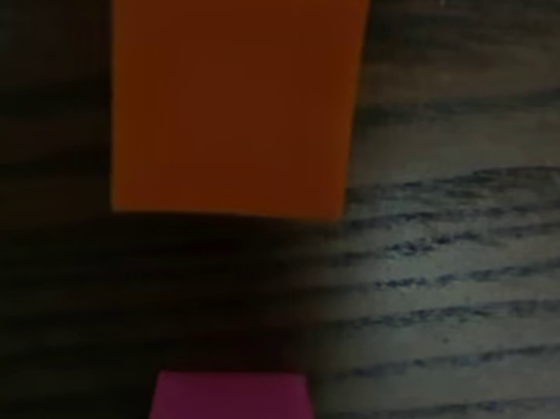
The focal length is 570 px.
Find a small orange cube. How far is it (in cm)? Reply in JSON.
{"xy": [238, 32], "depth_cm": 5.5}
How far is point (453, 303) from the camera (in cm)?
9.6
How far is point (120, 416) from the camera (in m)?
0.102
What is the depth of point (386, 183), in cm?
8.9
